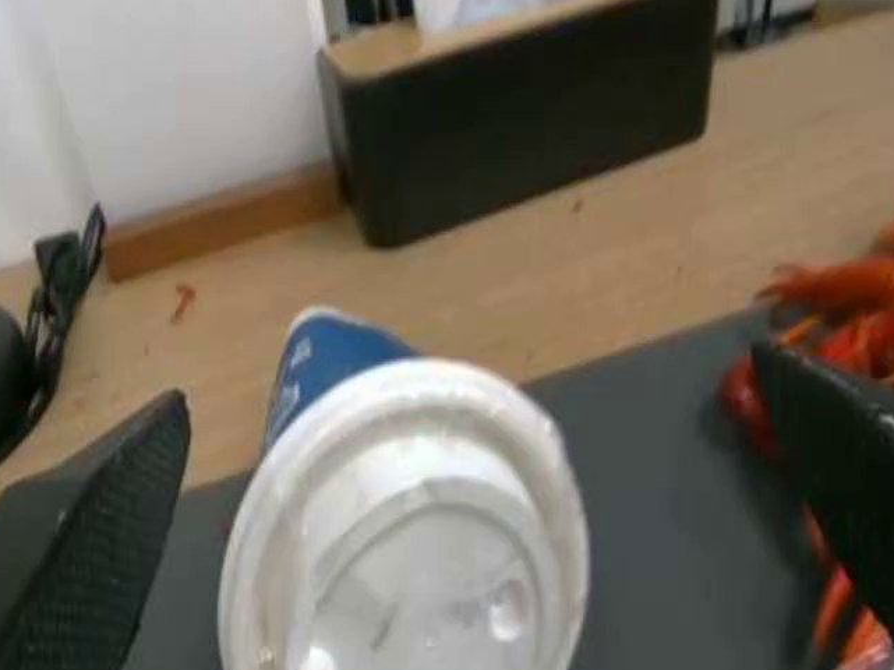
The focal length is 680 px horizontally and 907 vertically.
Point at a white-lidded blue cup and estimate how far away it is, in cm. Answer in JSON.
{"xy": [403, 559], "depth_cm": 14.3}
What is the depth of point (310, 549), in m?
0.139
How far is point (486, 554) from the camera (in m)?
0.149
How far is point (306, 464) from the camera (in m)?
0.142
